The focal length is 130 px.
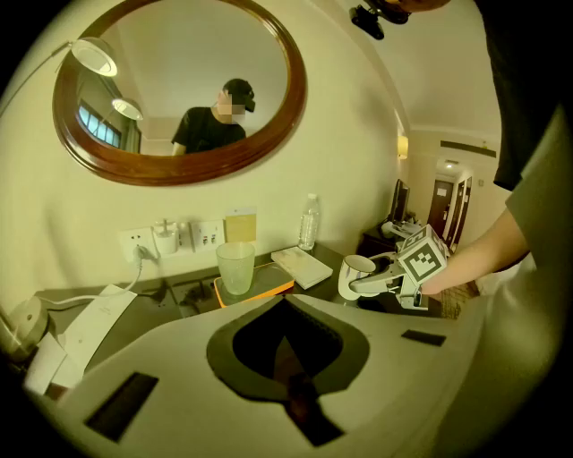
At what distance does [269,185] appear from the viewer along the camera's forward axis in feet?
1.416

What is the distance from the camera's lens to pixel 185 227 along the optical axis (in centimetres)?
31.1

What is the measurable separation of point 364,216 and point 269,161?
95.3 centimetres

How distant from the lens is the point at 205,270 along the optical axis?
36.3 cm

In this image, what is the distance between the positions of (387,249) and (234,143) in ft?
4.002

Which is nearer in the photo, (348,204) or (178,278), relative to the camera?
(178,278)

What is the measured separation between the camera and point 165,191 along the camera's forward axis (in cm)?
26.4

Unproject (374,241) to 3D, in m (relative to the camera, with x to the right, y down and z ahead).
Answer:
(0.773, 0.119, 1.000)

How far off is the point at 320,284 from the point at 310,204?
0.933 ft

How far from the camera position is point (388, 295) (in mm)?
295

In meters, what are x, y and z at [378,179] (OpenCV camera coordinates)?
(0.875, -0.433, 1.046)

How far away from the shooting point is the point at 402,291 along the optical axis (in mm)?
193

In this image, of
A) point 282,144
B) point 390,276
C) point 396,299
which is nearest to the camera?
point 390,276

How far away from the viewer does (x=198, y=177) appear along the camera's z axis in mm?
284

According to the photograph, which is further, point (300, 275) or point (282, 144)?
point (282, 144)

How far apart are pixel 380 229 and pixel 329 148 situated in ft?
3.466

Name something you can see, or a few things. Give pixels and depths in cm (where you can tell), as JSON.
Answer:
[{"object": "oval mirror", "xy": [179, 174]}, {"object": "orange tray", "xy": [269, 289], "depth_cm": 29.1}, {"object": "flat booklet", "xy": [302, 265], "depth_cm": 40.0}, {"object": "pale tumbler", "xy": [235, 267], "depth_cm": 23.6}]

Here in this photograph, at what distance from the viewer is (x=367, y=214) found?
3.436 ft
